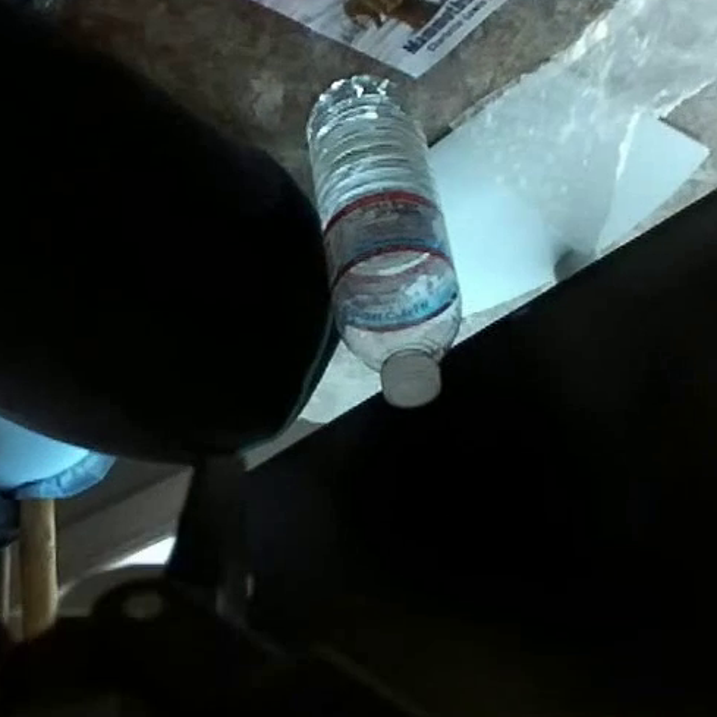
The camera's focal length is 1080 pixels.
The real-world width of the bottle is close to 61mm.
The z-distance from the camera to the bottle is 552mm.
